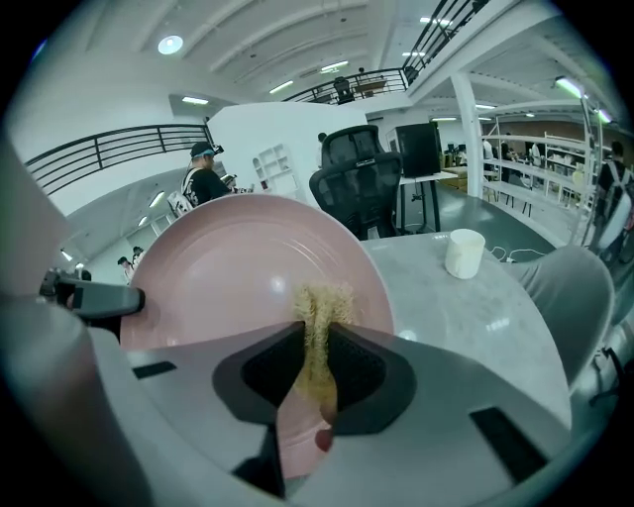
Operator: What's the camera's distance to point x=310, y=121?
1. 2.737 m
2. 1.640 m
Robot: 1
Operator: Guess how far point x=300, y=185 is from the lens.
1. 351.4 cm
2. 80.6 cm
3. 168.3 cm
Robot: 1
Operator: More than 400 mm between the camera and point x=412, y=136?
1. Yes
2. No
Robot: 1
